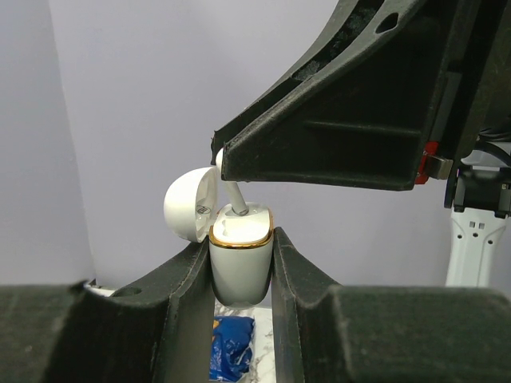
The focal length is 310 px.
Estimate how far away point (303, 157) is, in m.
0.13
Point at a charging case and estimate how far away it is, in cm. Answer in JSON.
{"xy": [240, 238], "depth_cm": 10.4}
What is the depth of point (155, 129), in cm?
71.6
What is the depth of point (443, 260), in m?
0.67
